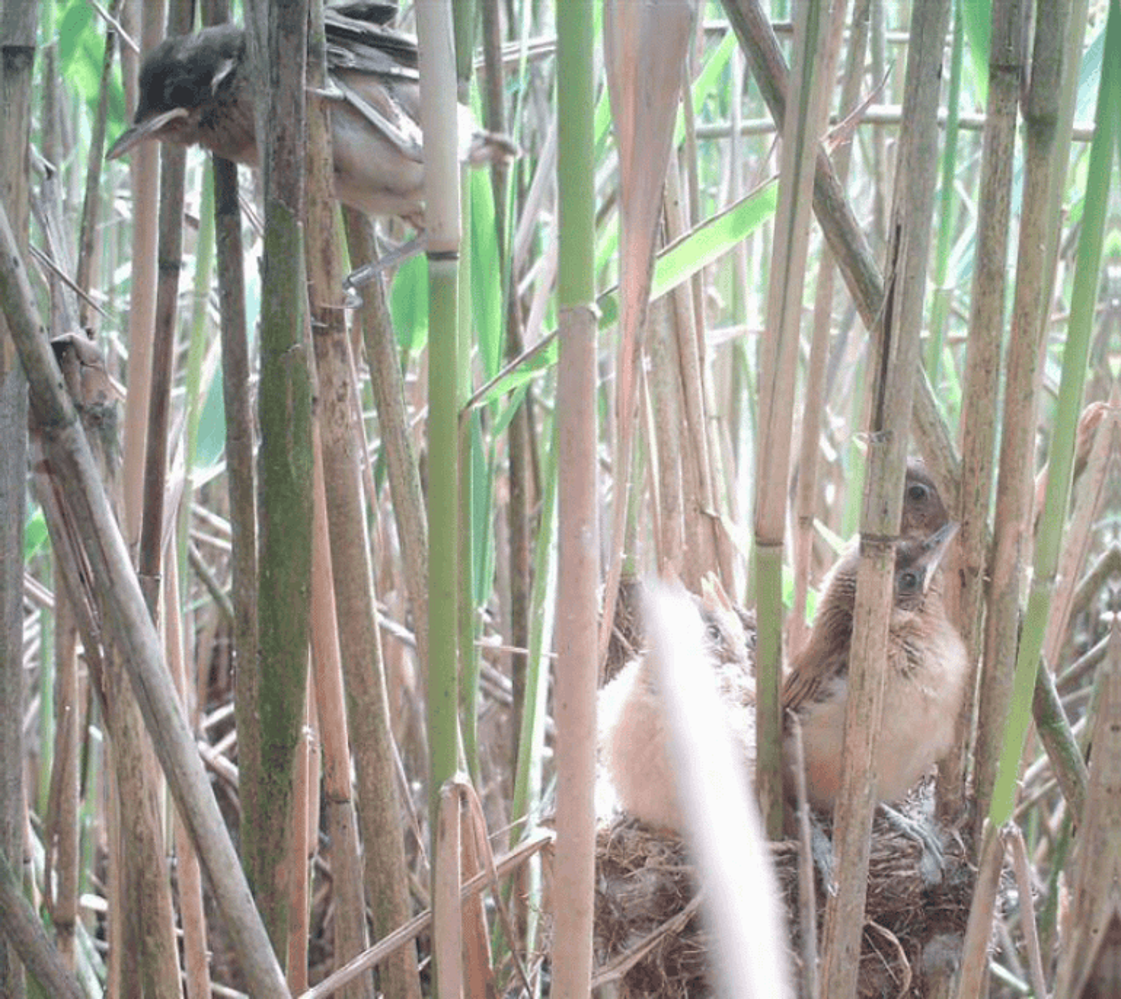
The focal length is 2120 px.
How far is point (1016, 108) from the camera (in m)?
0.385
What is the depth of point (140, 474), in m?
0.401
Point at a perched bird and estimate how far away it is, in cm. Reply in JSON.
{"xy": [904, 682], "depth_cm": 47.8}
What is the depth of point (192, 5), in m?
0.405
